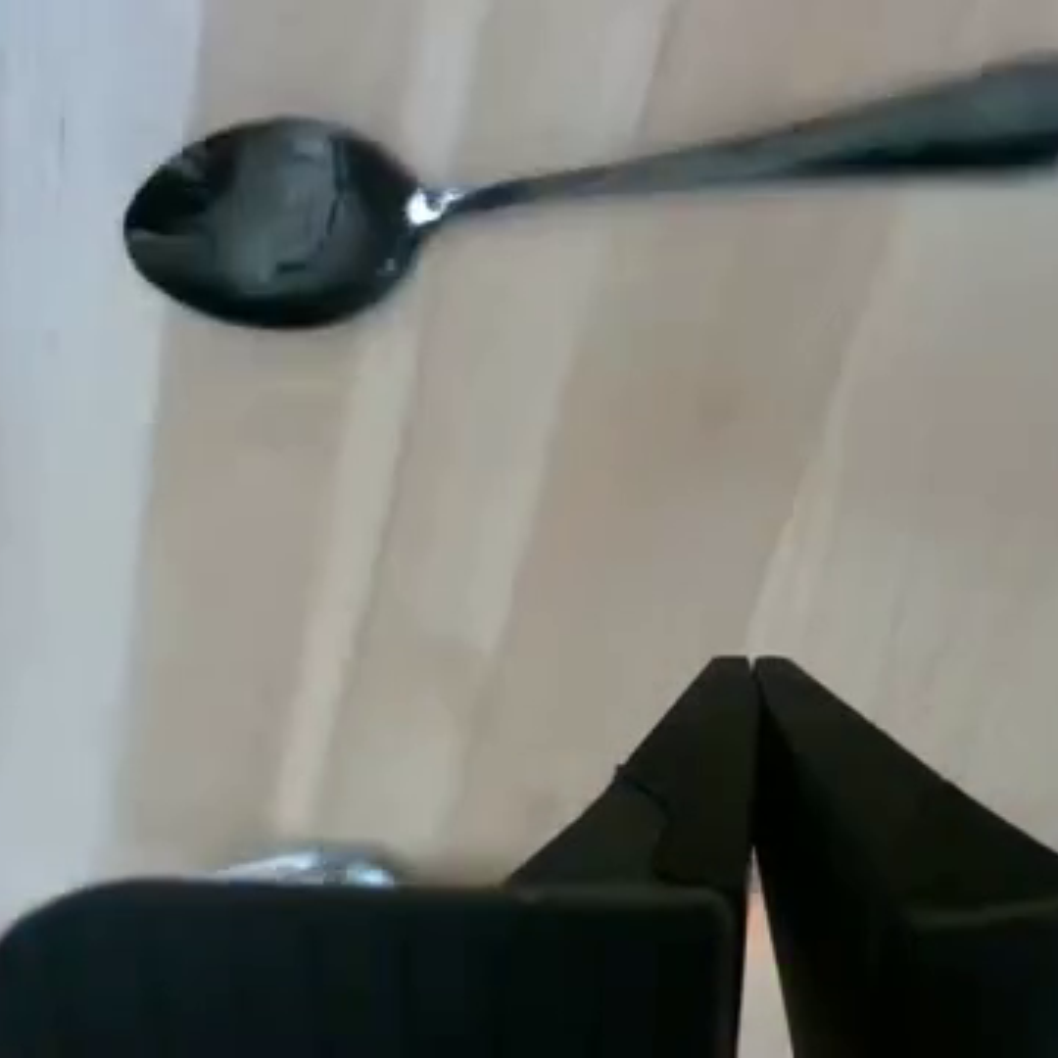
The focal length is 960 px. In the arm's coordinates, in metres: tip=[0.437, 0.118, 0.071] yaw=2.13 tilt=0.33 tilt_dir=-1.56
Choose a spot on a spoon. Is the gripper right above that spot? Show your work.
Spoon: pixel (565, 192)
Going straight down, the gripper lands at: (823, 579)
Gap right in the picture ≈ -0.046 m
Gap up in the picture ≈ 0.068 m
Picture right, in the arm's axes = (cos(yaw), sin(yaw)) = (cos(2.13), sin(2.13)) = (-0.531, 0.848)
Picture up, in the arm's axes = (-sin(yaw), cos(yaw)) = (-0.848, -0.531)
Move = gap right × picture right + gap up × picture up = -0.046 × (-0.531, 0.848) + 0.068 × (-0.848, -0.531) = (-0.033, -0.075) m
New position = tip + move = (0.437, 0.118) + (-0.033, -0.075) = (0.404, 0.043) m
Distance to move = √((-0.033)² + (-0.075)²) = 0.082 m
Lined up (within 0.02 m)? 0.082 ≥ 0.02, so no
